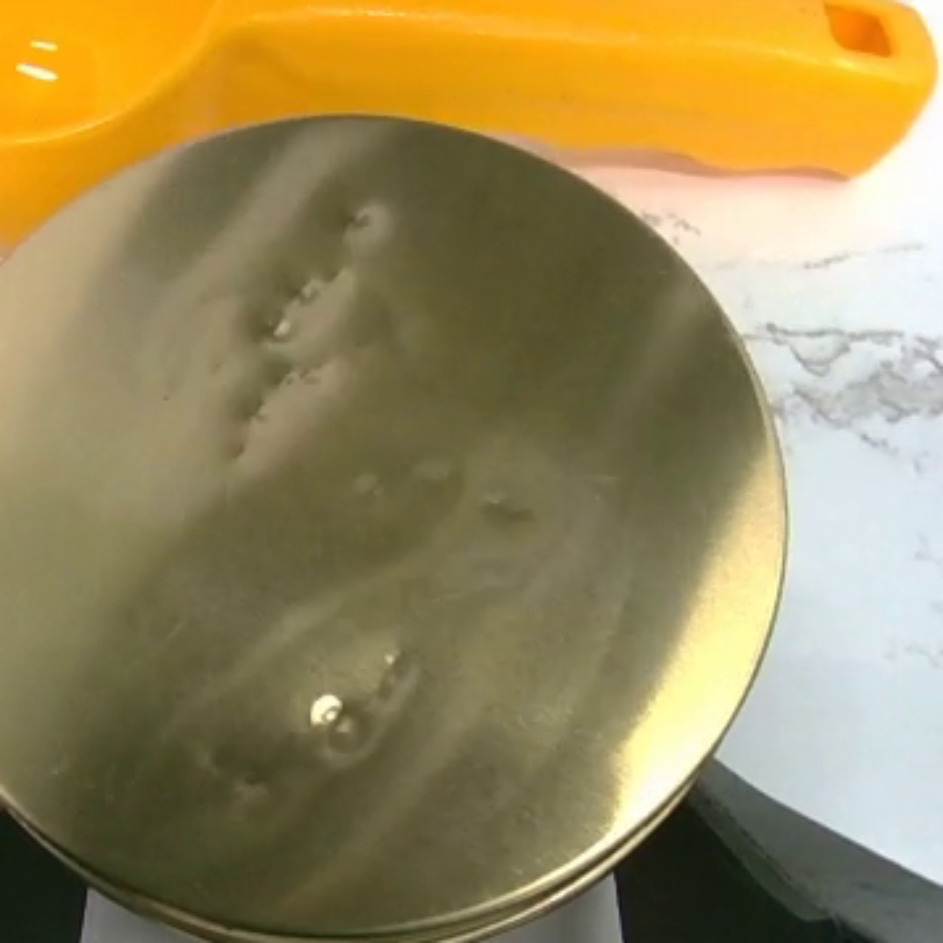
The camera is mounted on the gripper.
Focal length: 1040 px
how far is the yellow scoop @ (138, 51) off the gripper centerline, left or right? In mm, please. No need to be exact. Format: JSON Count right as positive.
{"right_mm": -33}
fingertips to the yellow scoop @ (138, 51), forward component along the gripper's axis only? In mm, please. No need to be exact. Format: JSON
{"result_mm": 81}
The round gold lid @ (343, 493) is how far from the camera? In mm, please. No need to be exact. Format: JSON
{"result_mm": 94}
